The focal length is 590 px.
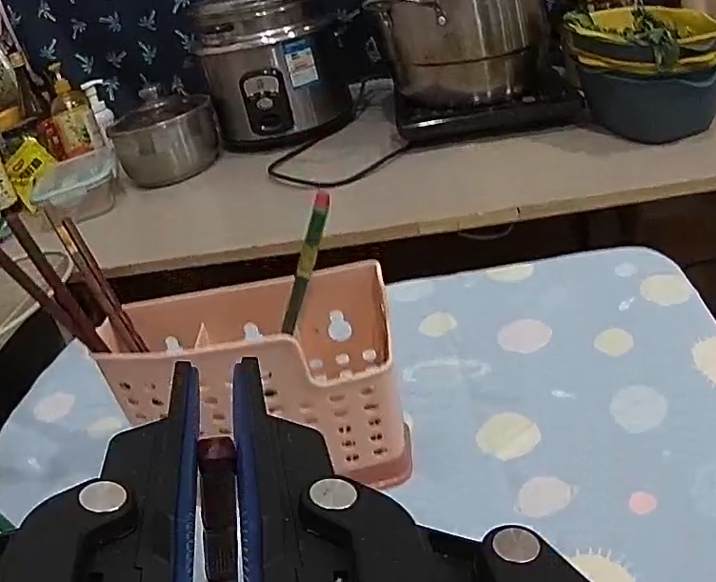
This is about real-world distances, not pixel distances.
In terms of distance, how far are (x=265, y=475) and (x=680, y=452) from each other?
372mm

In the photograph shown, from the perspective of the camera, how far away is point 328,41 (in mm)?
906

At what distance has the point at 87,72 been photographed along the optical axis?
3.890 feet

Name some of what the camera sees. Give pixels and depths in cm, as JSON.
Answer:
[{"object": "pink perforated utensil holder", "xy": [310, 394], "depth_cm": 35.0}, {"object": "blue spotted tablecloth", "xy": [595, 433], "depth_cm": 39.4}]

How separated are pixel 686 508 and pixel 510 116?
1.981ft

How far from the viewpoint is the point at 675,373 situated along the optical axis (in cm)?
41.8

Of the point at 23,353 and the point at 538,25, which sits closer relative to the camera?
the point at 23,353

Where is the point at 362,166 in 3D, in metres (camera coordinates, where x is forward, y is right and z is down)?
(0.822, 0.009, -0.174)

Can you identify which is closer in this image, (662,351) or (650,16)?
(662,351)

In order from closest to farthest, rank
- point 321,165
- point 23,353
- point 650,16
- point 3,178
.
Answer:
point 650,16 → point 23,353 → point 321,165 → point 3,178

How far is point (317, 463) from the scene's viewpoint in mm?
94

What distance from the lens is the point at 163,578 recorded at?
0.066m

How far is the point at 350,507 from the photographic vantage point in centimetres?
7.9

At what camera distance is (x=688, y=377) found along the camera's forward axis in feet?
1.345

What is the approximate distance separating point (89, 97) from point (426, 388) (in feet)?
3.323

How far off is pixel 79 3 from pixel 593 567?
1.323 meters

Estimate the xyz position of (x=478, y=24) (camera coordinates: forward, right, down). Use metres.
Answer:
(0.725, 0.176, -0.346)

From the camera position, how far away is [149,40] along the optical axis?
1.132m
